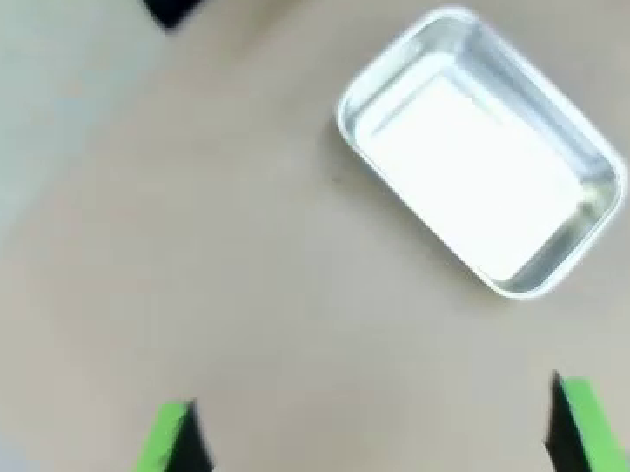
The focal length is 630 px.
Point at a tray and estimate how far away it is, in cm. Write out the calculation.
Position in the image: (482, 147)
Opposite edges: (385, 50), (585, 250)
Span in the image = sqrt((585 - 385)^2 + (250 - 50)^2) = 283 px
Real span: about 19.5 cm
Depth = focal length * real span / span in the image = 630 * 19.5 / 283 = 43.4 cm
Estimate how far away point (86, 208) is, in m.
0.446
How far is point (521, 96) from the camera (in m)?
0.457
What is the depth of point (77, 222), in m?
0.444
